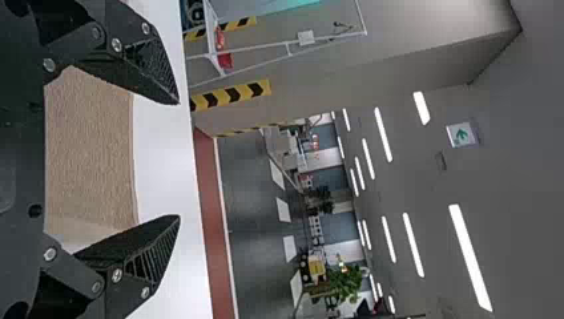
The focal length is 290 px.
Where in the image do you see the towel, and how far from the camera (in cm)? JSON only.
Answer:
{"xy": [93, 146], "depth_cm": 28.7}

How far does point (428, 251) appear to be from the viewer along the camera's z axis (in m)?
5.169

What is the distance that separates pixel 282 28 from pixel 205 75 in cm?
75.0

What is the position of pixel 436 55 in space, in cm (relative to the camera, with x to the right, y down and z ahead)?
(118.9, -81.5, 226.4)

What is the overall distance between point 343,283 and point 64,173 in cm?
916.4

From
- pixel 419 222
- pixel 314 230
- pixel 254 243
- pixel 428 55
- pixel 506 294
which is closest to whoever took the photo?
pixel 428 55

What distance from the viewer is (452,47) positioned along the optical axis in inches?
86.29

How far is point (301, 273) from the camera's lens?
27.386 feet

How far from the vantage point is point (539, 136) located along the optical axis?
2158 millimetres

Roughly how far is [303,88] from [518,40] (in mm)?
1653

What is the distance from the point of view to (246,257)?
368.1 centimetres

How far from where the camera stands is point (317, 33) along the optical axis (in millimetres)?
2340

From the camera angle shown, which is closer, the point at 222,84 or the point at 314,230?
the point at 222,84

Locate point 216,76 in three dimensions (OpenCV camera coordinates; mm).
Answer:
(-578, -675, 2375)

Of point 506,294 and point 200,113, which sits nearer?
point 200,113

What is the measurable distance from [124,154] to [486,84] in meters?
3.140

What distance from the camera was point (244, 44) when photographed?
2.423 metres

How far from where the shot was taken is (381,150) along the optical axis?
23.551ft
